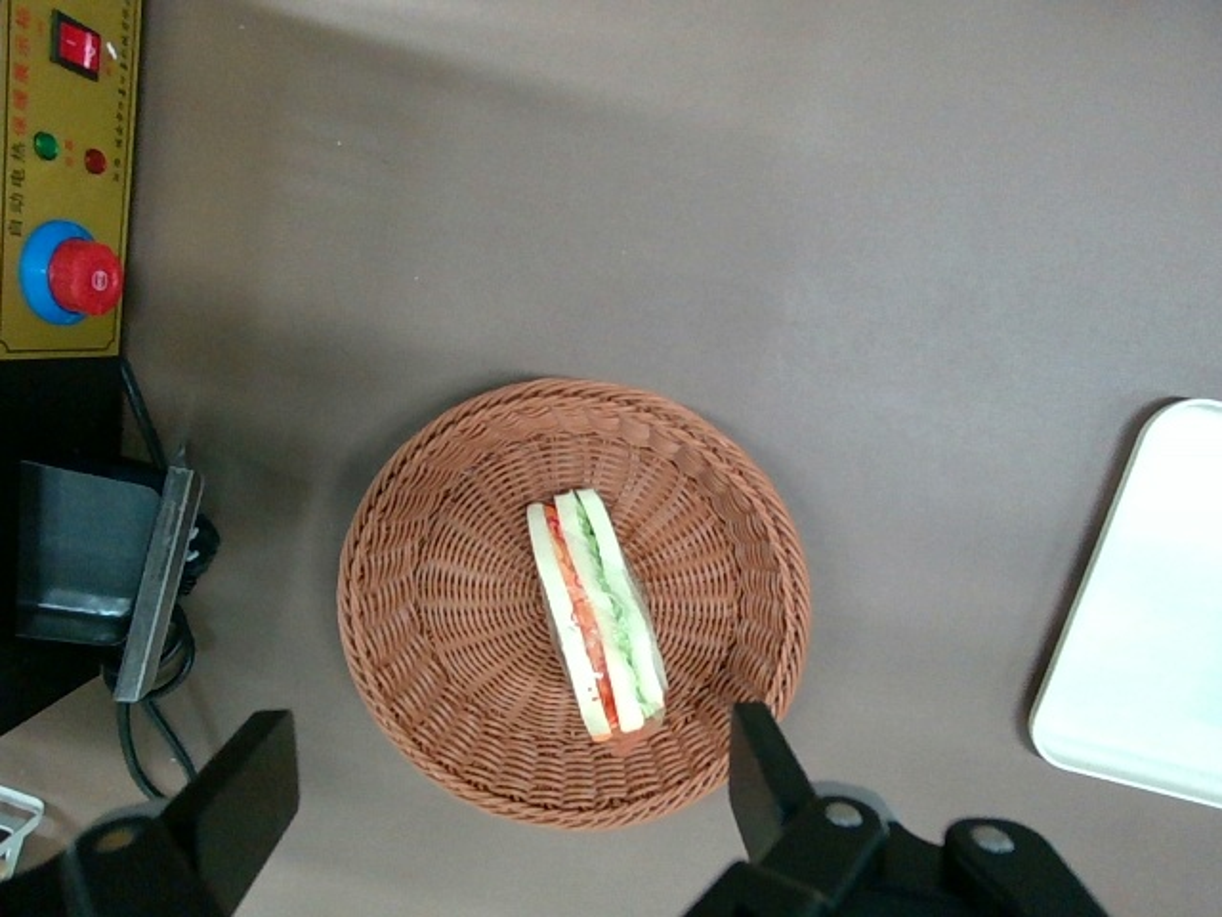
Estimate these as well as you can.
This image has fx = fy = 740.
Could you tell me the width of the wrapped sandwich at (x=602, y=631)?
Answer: Something like 55 mm.
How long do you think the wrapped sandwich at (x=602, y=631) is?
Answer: Estimated 151 mm.
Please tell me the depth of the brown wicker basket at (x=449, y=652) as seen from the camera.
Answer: Approximately 507 mm.
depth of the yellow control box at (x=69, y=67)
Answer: Estimated at 404 mm.
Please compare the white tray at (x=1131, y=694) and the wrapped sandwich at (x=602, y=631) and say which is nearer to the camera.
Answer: The wrapped sandwich is nearer.
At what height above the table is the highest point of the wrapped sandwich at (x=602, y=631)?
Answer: It reaches 130 mm.
